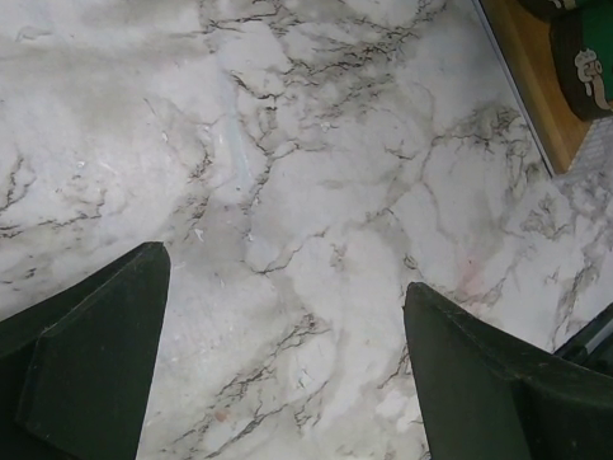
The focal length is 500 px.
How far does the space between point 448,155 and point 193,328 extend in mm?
226

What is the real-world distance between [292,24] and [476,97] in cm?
18.0

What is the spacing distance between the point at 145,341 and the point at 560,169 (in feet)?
1.41

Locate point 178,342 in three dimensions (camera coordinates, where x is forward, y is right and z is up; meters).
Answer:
(0.216, -0.056, -0.049)

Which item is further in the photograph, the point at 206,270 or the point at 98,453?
the point at 206,270

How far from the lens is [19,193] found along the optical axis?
0.600 feet

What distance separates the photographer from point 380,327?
0.30m

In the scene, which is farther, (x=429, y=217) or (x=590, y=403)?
(x=429, y=217)

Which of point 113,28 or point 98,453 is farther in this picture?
point 113,28

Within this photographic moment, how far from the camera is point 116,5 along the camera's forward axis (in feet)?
0.70

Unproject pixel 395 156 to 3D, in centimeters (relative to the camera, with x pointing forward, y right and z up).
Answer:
(32.0, 5.7, 4.7)

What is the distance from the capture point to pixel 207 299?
227 millimetres

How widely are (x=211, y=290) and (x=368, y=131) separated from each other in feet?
0.47

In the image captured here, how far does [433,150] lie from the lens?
34.7cm

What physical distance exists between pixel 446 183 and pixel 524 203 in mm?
111

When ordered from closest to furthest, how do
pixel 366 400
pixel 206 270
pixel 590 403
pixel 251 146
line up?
pixel 590 403, pixel 206 270, pixel 251 146, pixel 366 400

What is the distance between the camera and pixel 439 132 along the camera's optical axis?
1.159ft

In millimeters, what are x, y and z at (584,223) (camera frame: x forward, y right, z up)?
(492, 276, 7)

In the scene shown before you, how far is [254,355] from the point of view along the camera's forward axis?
0.788ft

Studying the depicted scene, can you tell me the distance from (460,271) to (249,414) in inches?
7.45

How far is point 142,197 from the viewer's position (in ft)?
0.70

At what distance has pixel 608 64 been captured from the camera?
423 mm

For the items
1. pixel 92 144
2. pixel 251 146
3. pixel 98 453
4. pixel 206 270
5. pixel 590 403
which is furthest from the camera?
pixel 251 146
